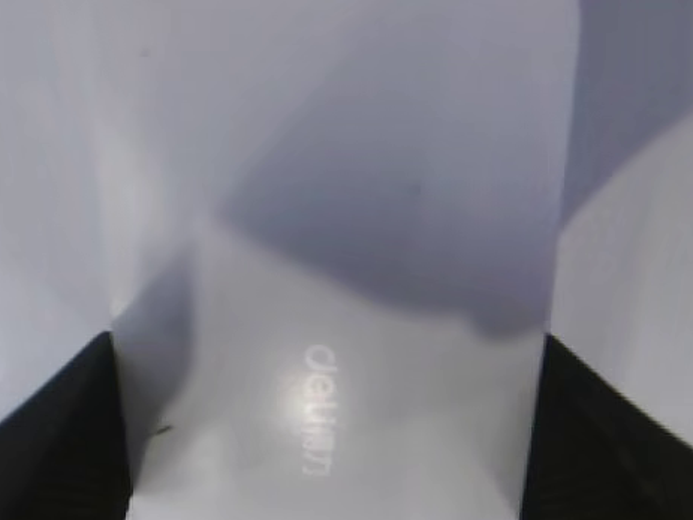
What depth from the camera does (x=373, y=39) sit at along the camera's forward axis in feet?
0.28

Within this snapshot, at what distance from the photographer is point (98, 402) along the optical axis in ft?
0.32

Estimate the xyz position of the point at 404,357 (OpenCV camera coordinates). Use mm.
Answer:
(8, 13, 102)

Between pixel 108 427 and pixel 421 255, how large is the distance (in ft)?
0.16

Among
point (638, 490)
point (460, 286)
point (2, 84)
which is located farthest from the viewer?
point (2, 84)

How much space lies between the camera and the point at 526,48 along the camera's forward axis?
0.279 feet

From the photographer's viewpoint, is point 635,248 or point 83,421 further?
point 635,248

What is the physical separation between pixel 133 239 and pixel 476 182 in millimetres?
45

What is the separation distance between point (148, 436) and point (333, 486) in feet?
0.09

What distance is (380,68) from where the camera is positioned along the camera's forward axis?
8.6 centimetres

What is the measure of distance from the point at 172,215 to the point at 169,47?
21 mm

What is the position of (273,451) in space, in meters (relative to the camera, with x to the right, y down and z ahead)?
(-0.011, 0.028, 0.109)

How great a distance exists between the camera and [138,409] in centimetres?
10.8

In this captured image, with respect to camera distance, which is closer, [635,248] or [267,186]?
[267,186]

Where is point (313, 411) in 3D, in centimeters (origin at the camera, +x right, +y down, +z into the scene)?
(-0.5, 2.1, 10.6)

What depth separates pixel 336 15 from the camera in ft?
0.27

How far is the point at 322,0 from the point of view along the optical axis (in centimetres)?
8.3

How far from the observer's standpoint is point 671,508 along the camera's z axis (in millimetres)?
73

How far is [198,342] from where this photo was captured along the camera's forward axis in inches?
4.00

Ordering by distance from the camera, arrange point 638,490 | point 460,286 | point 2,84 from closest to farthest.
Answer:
point 638,490 < point 460,286 < point 2,84

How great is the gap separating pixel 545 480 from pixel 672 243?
0.06m

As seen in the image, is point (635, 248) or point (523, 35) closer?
point (523, 35)

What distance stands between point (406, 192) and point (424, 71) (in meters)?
0.01
